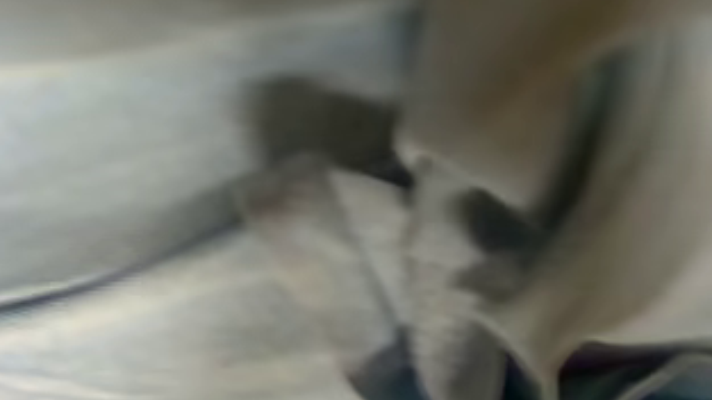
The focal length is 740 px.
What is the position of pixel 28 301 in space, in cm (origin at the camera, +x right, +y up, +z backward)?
(-7.4, -2.3, -16.6)

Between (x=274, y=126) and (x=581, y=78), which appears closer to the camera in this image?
(x=581, y=78)

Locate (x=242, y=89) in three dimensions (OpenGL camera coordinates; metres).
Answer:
(-0.021, 0.021, -0.139)

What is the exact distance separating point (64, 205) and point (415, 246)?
2.93 inches

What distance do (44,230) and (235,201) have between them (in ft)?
0.143

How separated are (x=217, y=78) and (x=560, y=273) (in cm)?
7.2

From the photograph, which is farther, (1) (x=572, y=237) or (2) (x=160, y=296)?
(2) (x=160, y=296)

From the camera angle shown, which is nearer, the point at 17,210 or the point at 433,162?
the point at 433,162

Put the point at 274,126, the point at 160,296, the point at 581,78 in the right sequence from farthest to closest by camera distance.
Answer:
the point at 160,296
the point at 274,126
the point at 581,78

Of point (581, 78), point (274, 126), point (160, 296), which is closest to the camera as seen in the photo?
point (581, 78)

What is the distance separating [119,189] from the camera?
0.151m

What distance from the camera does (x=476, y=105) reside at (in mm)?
119

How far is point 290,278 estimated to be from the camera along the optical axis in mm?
156

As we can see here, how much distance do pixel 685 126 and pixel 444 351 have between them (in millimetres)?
58

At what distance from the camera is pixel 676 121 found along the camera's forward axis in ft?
0.398

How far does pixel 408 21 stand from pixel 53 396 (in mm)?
123

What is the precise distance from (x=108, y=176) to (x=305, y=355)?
0.058 m

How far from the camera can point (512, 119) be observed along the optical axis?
0.119 metres

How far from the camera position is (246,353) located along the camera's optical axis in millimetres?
166

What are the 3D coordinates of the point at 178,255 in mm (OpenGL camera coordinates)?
(-38, -12, -156)

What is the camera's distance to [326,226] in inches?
5.82

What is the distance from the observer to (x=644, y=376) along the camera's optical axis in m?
0.145

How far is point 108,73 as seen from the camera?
0.458 ft
